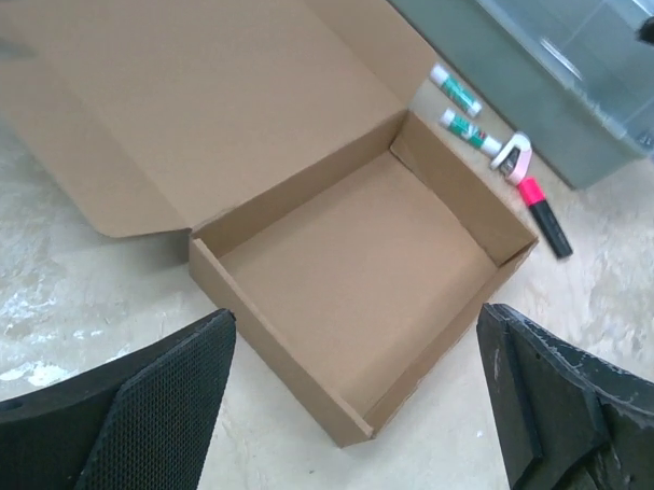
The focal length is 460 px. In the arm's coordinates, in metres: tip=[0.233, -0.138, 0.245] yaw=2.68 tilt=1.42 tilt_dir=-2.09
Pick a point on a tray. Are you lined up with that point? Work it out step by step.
Tray: pixel (356, 285)
Where the gripper would land if lowered straight down: (254, 430)
Error right in the image ≈ 0.071 m
Error up in the image ≈ 0.127 m
Image right, in the arm's axes = (cos(yaw), sin(yaw)) = (cos(2.68), sin(2.68)) = (-0.895, 0.445)
Image up, in the arm's axes = (-sin(yaw), cos(yaw)) = (-0.445, -0.895)
Move = error right · image right + error up · image up = 0.071 · (-0.895, 0.445) + 0.127 · (-0.445, -0.895) = (-0.120, -0.082) m
Target = tip + move = (0.233, -0.138) + (-0.120, -0.082) = (0.113, -0.220) m
Length of the move = √((-0.120)² + (-0.082)²) = 0.145 m
Lined up (within 0.02 m)? 0.145 ≥ 0.02, so no
